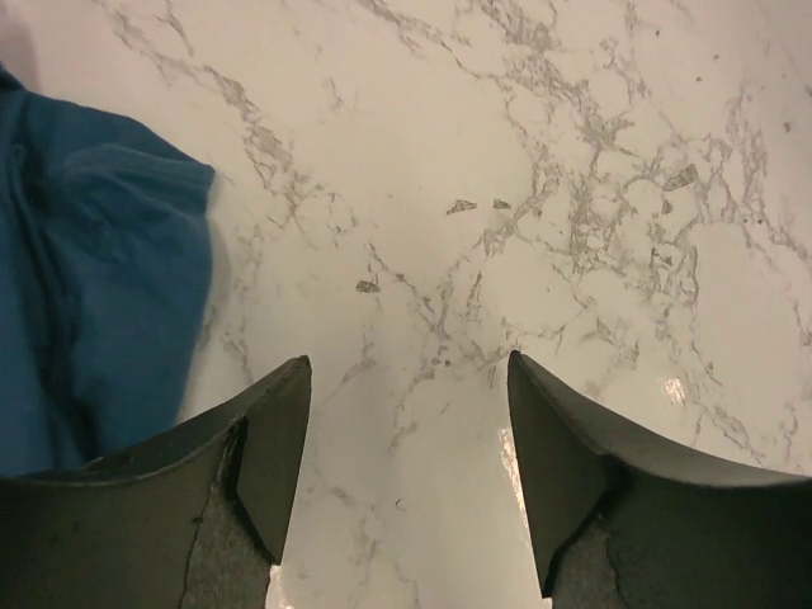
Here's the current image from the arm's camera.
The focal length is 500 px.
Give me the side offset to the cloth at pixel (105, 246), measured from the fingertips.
left by 11.7 cm
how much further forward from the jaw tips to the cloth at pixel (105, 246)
5.9 cm
